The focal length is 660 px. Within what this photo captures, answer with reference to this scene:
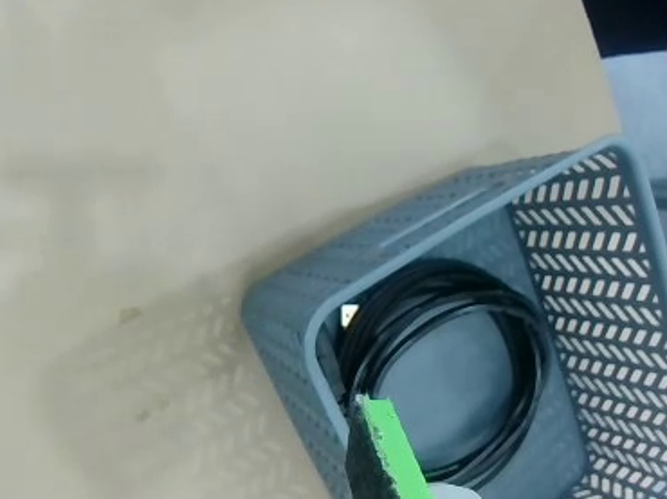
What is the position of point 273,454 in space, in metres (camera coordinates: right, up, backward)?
(-0.036, -0.119, -0.369)

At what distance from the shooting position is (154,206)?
371mm

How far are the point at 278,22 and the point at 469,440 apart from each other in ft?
0.954

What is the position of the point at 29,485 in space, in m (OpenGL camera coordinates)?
(-0.193, -0.149, -0.369)

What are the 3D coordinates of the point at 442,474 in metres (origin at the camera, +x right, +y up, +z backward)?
(0.069, -0.146, -0.404)

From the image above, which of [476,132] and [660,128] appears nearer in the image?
[476,132]

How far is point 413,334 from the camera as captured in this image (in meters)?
0.368

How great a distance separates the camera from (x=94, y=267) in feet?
1.218

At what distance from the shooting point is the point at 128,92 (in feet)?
1.217

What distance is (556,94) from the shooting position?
364 mm

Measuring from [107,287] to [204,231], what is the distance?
2.67 inches

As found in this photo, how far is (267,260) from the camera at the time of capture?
36.9cm

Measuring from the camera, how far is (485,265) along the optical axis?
1.359 ft

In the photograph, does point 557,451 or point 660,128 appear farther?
point 660,128

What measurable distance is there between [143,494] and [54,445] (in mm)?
62

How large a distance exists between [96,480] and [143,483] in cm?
3.1

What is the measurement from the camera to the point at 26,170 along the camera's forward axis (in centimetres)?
36.6

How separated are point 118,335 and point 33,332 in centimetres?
5.4

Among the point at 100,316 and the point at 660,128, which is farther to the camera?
the point at 660,128

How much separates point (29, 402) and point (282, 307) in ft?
0.611

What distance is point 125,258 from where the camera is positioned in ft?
1.219
